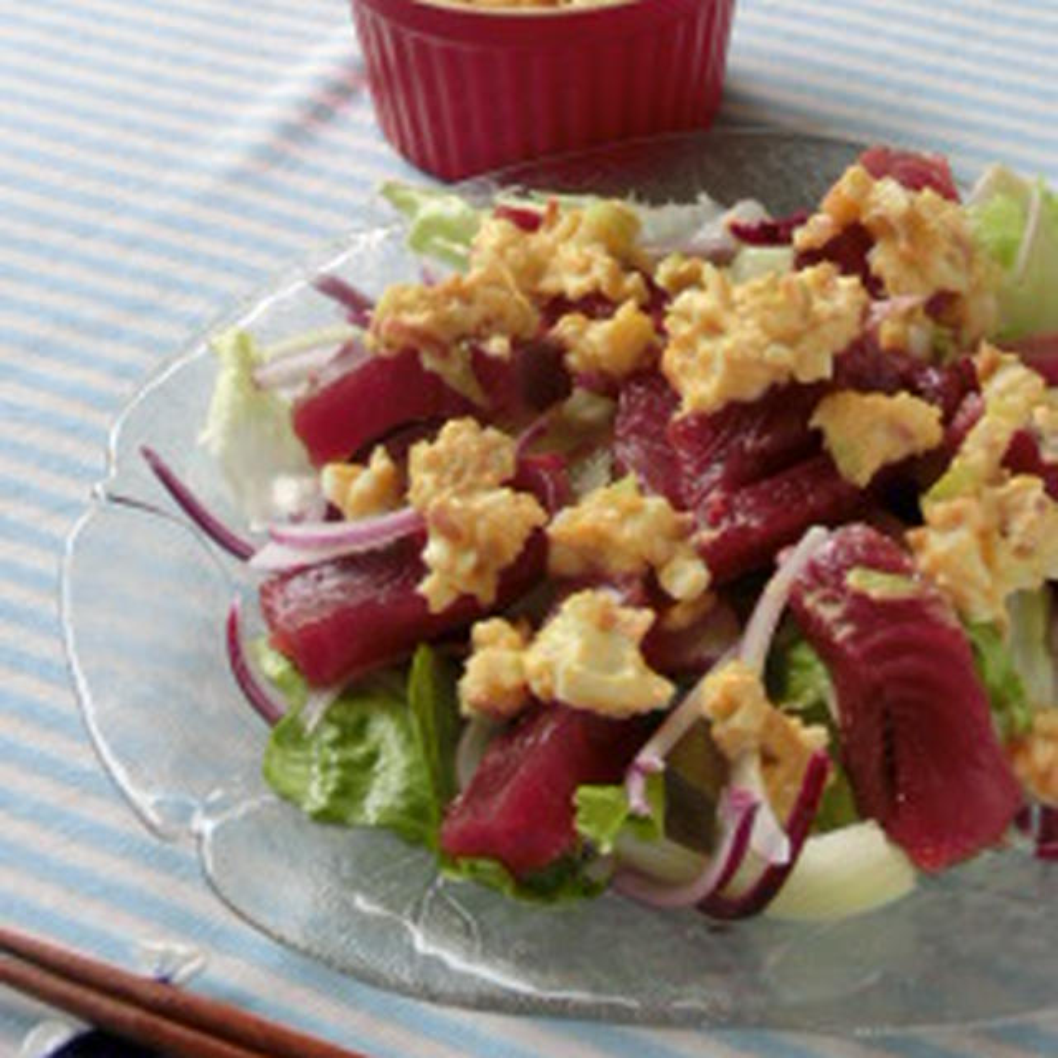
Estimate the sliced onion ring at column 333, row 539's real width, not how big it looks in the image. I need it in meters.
0.006 meters
